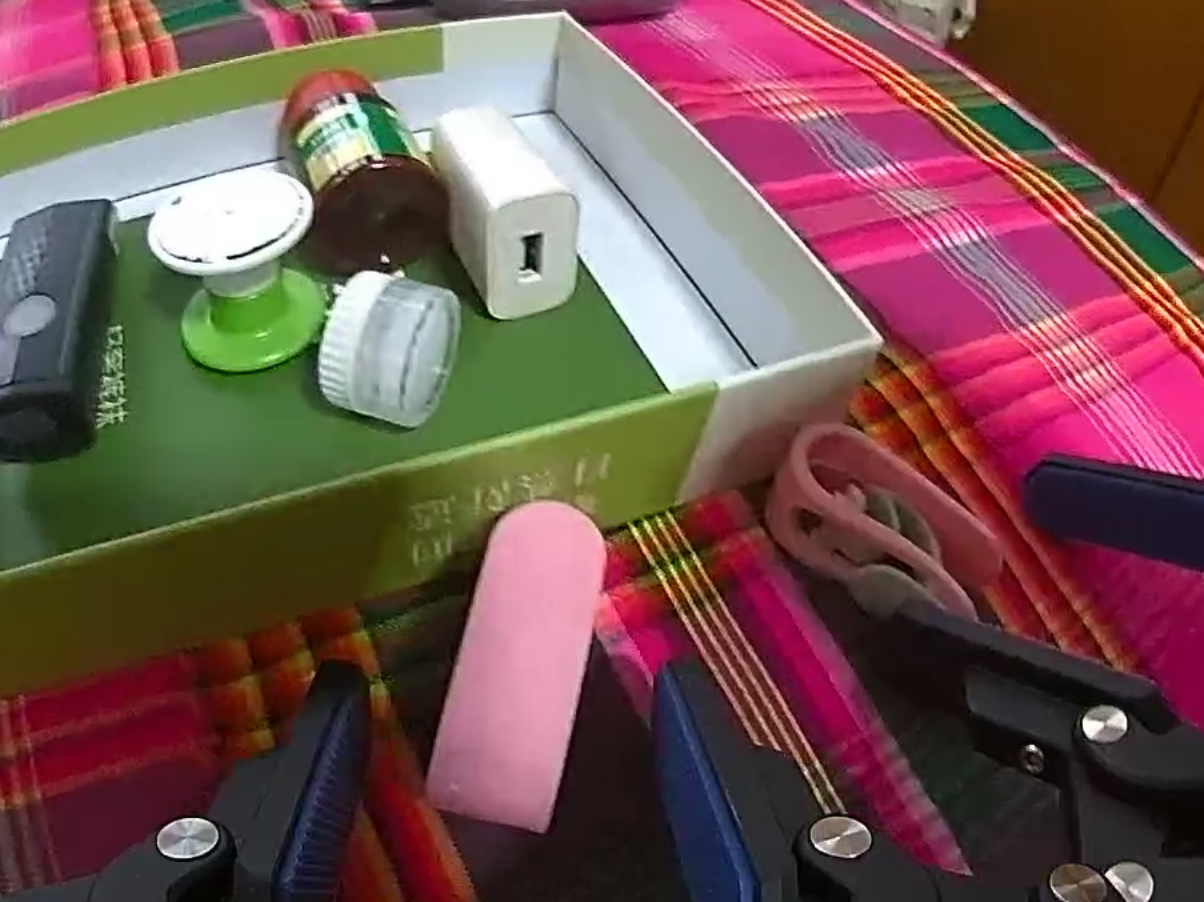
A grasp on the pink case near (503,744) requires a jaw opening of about 2 centimeters.
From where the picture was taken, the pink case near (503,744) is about 11 centimeters away.
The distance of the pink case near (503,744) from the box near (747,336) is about 11 centimeters.
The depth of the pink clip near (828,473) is 15 centimeters.
